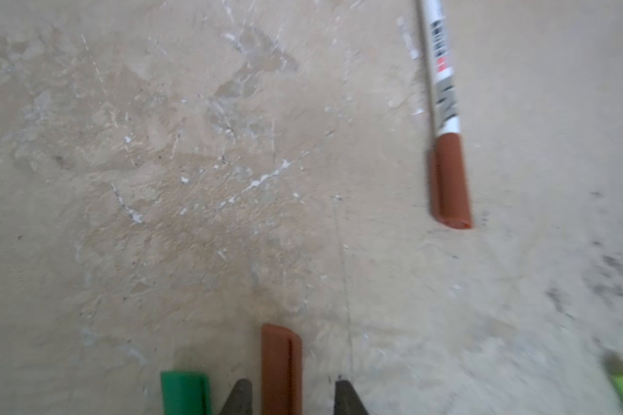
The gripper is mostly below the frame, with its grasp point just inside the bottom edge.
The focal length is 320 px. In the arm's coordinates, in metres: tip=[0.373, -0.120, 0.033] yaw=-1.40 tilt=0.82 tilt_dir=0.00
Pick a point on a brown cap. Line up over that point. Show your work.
Brown cap: at (280, 343)
Spot straight below the gripper: (281, 397)
Offset right in the picture ≈ -0.001 m
Offset up in the picture ≈ 0.015 m
Picture right, in the arm's axes = (cos(yaw), sin(yaw)) = (cos(-1.40), sin(-1.40)) = (0.170, -0.985)
Picture up, in the arm's axes = (-sin(yaw), cos(yaw)) = (0.985, 0.170)
Move = offset right * picture right + offset up * picture up = -0.001 * (0.170, -0.985) + 0.015 * (0.985, 0.170) = (0.015, 0.004) m
Goal = tip + move = (0.373, -0.120) + (0.015, 0.004) = (0.388, -0.116) m
Distance to move = sqrt(0.015^2 + 0.004^2) = 0.016 m
Lined up to begin with (within 0.02 m)? 0.016 < 0.02, so yes
